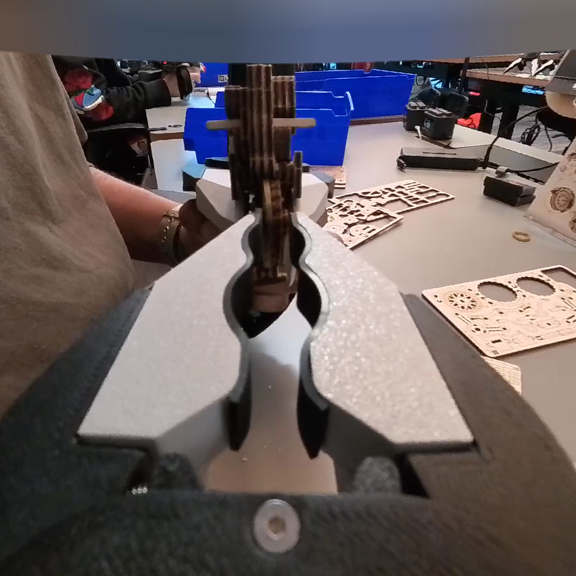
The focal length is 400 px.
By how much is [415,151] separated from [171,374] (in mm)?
733

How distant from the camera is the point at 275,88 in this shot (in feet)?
0.480

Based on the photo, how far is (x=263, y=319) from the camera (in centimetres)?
28.1

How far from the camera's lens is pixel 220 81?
1.478 metres

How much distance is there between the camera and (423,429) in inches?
2.69

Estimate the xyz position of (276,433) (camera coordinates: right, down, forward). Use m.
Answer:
(-0.007, 0.088, 0.257)

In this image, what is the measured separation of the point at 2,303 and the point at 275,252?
0.096 m

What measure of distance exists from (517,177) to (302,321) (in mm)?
523

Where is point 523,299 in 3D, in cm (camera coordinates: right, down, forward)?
(21.2, 0.8, 36.9)

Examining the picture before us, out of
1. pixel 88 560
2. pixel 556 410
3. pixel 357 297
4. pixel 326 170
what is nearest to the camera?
pixel 88 560

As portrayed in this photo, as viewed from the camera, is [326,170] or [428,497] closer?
[428,497]

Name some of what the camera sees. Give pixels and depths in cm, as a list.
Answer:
- grey worktop (473, 253): 44.7 cm

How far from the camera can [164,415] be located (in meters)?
0.069

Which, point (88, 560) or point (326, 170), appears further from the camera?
point (326, 170)

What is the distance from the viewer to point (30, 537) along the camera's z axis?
55 mm

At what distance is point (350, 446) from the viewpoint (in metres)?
0.073

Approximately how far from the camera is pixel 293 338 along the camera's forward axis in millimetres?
332

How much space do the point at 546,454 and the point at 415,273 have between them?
360mm
